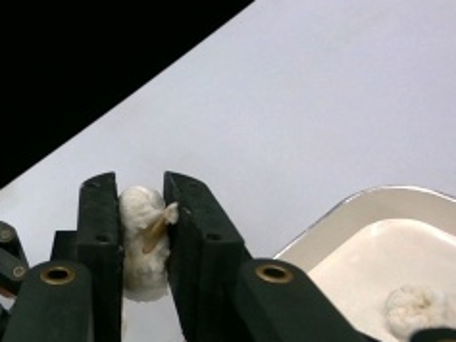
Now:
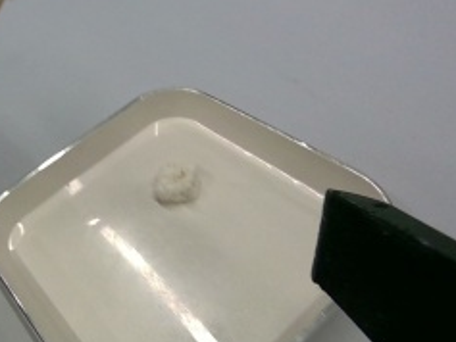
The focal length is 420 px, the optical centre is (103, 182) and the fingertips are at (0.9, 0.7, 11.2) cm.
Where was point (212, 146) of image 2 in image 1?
out of view
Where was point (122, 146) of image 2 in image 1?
[330, 257]
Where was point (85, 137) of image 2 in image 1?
[285, 249]
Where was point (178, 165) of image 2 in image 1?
[417, 290]
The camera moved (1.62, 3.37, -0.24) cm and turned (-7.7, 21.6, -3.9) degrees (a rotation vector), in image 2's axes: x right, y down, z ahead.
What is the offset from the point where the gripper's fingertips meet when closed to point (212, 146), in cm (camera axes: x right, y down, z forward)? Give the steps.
In image 1: out of view, so can't triangulate
Estimated depth ≈ 23.4 cm
Right of the camera = (x - centre x) · depth / focal length = (212 - 103) · 23.4 / 420 = 6.1 cm
Down from the camera = (y - centre y) · depth / focal length = (146 - 182) · 23.4 / 420 = -2.0 cm
From the fingertips = (right, down, depth) - fingertips = (6.1, -2.0, 23.4) - (0.9, 0.7, 11.2) = (5.2, -2.7, 12.2) cm
Between the fingers? no
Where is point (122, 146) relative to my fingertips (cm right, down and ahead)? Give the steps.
In image 1: (330, 257)
Lens distortion: small
Without the rotation = (330, 257) rotated by (7.7, -21.6, 3.9) degrees = (148, 202)
Disparity in y = 202 - 146 = 56 px
Pixels from centre = 202 - 182 = 20 px
Depth = (focal length · move down - pixels from centre · move ahead) / disparity = (420 · 3.37 - 20 · (-0.24)) / 56 = (1415.4 - (-4.8)) / 56 = 1420.2 / 56 = 25.4 cm
Right of the camera = (x - centre x) · depth / focal length = (122 - 103) · 25.4 / 420 = 1.1 cm
Down from the camera = (y - centre y) · depth / focal length = (146 - 182) · 25.4 / 420 = -2.2 cm
From the fingertips = (right, down, depth) - fingertips = (1.1, -2.2, 25.4) - (0.9, 0.7, 11.2) = (0.2, -2.9, 14.2) cm
Between the fingers? no
